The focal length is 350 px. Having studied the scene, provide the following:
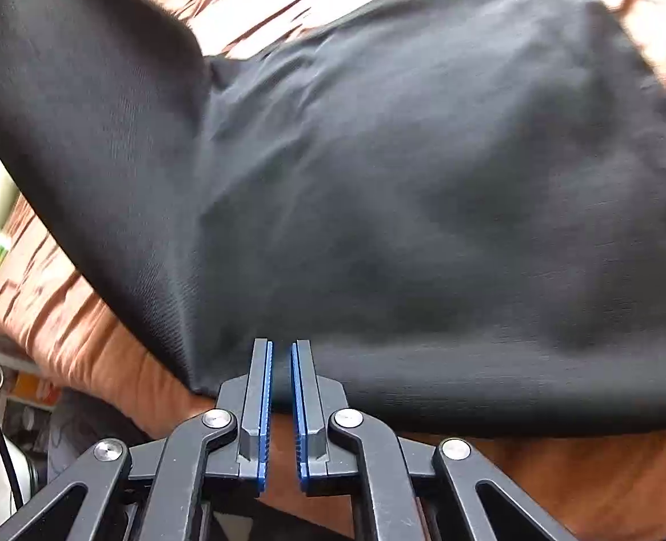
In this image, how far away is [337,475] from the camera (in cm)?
6.3

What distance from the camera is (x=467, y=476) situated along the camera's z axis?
5.8cm

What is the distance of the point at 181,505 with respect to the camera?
4.7 cm

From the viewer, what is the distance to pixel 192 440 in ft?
0.211

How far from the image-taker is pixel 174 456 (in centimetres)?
5.8

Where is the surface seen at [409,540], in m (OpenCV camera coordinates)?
(0.014, 0.043, 0.044)

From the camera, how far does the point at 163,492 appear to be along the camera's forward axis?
0.161ft

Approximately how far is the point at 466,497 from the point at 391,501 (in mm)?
15

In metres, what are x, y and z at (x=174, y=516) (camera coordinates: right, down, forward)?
(-0.024, 0.041, 0.045)

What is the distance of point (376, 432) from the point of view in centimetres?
7.2

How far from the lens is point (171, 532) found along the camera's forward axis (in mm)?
41

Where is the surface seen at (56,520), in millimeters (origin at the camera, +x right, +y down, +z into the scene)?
(-48, 47, 38)

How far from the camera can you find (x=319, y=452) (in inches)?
2.72
